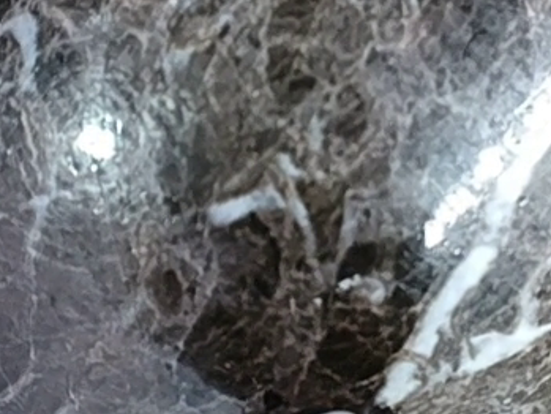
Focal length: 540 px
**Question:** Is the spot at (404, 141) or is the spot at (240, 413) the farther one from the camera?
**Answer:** The spot at (240, 413).

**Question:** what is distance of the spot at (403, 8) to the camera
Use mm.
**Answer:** About 70 mm.

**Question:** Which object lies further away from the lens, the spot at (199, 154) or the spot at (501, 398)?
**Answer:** The spot at (501, 398).

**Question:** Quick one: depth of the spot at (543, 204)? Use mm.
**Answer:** About 82 mm.

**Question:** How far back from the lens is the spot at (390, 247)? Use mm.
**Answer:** About 84 mm.

